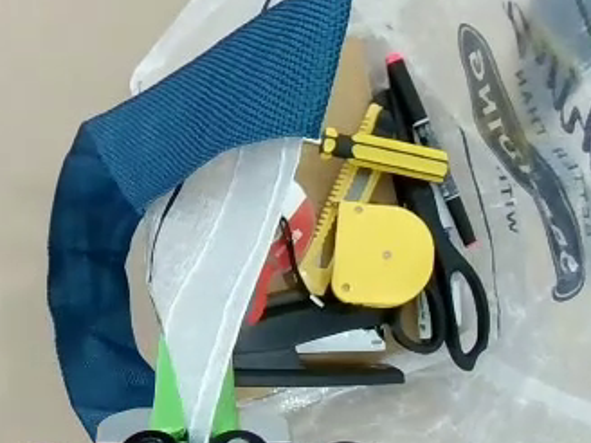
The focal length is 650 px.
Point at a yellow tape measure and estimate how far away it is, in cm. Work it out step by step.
Position in the image: (382, 254)
Opposite edges: (377, 306), (388, 206)
Span in the image = sqrt((388 - 377)^2 + (306 - 206)^2) = 101 px
Physical span: about 5.5 cm
Distance from the camera = focal length * physical span / span in the image = 650 * 5.5 / 101 = 35.4 cm
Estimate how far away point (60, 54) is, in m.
0.421
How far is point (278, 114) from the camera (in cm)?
11.9
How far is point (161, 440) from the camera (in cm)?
10.7
